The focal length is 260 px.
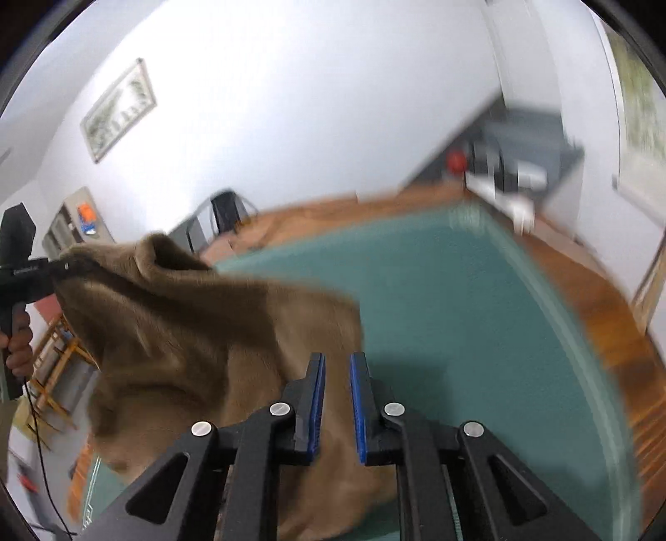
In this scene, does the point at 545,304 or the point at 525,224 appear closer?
the point at 545,304

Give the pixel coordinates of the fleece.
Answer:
[200,333]

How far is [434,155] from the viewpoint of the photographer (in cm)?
157.6

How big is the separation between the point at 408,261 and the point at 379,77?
161.8 centimetres

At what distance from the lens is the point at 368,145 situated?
1586mm

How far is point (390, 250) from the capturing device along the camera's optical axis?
1.509 ft

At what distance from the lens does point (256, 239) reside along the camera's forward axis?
0.717 meters

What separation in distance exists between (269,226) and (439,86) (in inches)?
62.14

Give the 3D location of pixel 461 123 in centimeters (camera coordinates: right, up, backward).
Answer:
(90.0, 119.5, -138.2)

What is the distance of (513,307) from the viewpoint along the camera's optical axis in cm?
28.1

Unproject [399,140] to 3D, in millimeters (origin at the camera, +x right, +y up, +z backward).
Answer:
(446, 1056, -1537)

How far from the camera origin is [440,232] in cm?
46.1

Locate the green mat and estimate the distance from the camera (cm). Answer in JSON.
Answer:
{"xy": [478, 316], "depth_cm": 29.4}

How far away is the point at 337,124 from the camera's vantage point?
4.956 ft

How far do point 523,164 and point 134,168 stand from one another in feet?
10.278

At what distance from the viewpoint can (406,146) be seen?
5.124 feet

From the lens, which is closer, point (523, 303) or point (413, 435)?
point (413, 435)

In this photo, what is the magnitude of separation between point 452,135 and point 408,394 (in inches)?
74.07

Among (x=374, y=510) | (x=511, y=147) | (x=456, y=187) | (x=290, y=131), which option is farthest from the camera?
(x=290, y=131)
